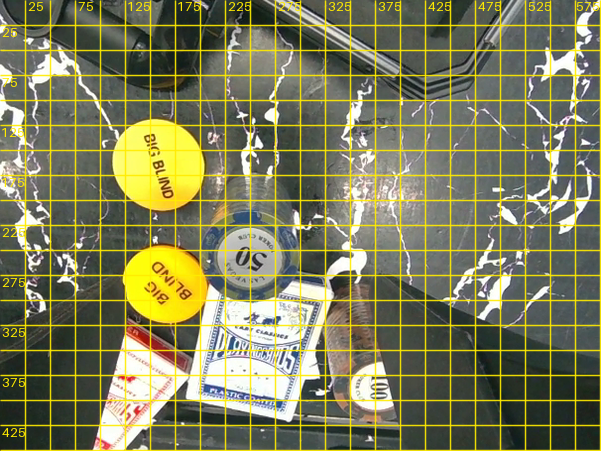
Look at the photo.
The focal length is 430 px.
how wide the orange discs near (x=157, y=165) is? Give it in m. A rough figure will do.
Approx. 0.05 m.

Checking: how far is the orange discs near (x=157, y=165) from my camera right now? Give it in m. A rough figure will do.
Approx. 0.22 m.

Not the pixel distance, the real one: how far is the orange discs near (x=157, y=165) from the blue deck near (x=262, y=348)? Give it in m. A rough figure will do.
Approx. 0.12 m.

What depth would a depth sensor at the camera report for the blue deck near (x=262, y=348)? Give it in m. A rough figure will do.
Approx. 0.24 m.

